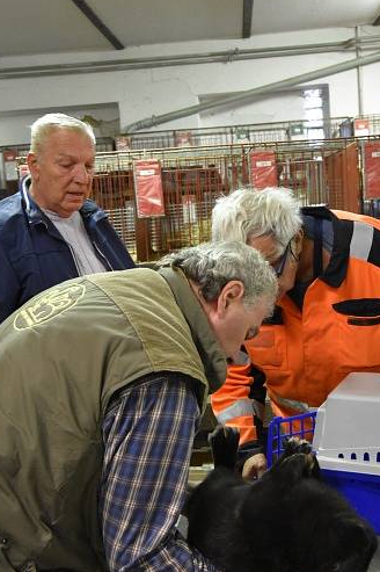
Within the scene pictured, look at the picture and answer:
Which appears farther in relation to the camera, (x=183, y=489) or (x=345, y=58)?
(x=345, y=58)

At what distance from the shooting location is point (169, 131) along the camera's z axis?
27.1ft

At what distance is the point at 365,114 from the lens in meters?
8.15

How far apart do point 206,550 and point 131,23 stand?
7.16 m

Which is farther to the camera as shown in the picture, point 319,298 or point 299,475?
point 319,298

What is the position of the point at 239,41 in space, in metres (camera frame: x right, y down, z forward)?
(0.66, -3.26, 8.17)

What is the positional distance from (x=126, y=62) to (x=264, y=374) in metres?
7.20

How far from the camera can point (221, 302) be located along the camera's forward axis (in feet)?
3.73

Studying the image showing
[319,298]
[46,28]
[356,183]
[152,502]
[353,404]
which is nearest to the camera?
[152,502]

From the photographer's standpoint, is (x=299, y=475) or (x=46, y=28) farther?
(x=46, y=28)

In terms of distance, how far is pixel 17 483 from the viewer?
1.00 m

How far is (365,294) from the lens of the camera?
1.77 metres

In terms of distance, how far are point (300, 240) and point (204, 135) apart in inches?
268

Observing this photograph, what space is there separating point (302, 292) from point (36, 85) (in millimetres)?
7640

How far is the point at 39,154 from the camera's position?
2.22 m

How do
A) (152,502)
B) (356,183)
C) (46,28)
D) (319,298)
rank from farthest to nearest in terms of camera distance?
(46,28) > (356,183) > (319,298) > (152,502)

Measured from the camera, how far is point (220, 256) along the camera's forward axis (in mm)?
1163

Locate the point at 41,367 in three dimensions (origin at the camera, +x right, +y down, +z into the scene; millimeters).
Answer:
(-245, 133, 997)

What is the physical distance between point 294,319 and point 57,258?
83cm

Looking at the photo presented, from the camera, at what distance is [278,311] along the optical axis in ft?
6.07

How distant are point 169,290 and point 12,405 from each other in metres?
0.34

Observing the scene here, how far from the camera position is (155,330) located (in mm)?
986

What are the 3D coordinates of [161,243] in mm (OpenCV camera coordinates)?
(-209, -315, 4477)
